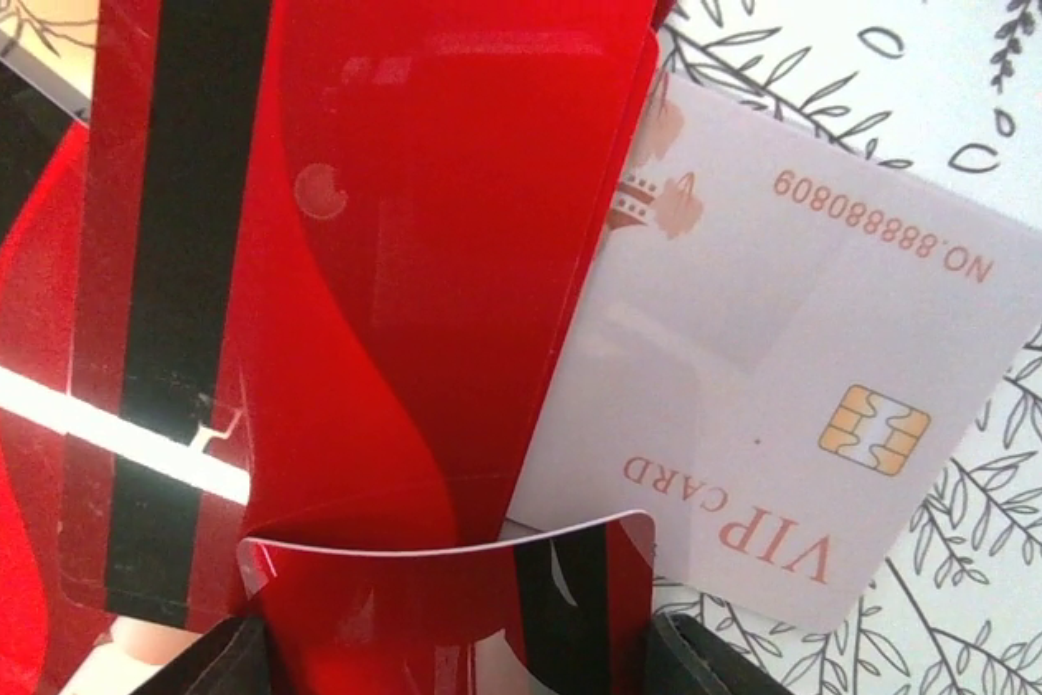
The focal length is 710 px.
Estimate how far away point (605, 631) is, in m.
0.089
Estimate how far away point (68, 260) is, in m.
0.082
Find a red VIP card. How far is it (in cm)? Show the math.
Location: (352, 180)
Endpoints: (79, 290), (567, 322)
Span in pixels = sqrt((567 - 79)^2 + (322 - 290)^2) = 489 px
Real span ≈ 5.7 cm
Depth = focal length * real span / span in pixels = 710 * 5.7 / 489 = 8.3 cm
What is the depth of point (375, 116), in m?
0.076
